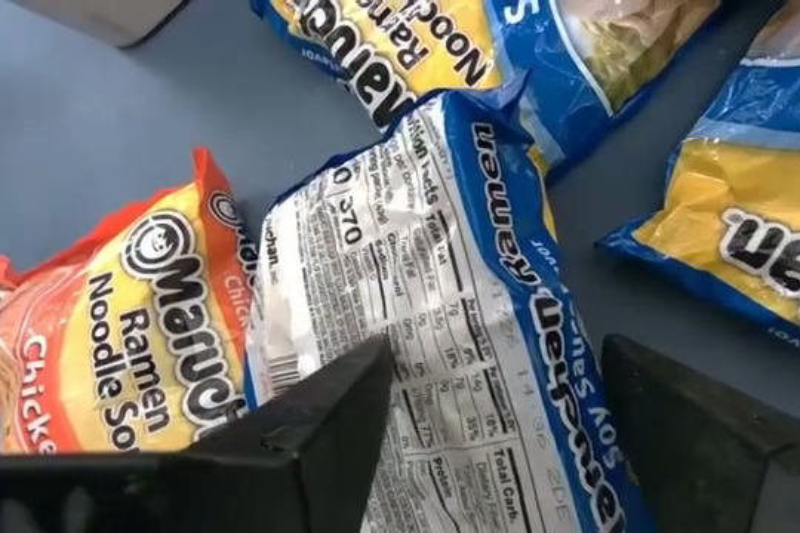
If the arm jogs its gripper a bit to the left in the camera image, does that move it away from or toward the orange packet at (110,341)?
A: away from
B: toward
B

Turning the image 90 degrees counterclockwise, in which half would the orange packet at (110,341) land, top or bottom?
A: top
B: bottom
B

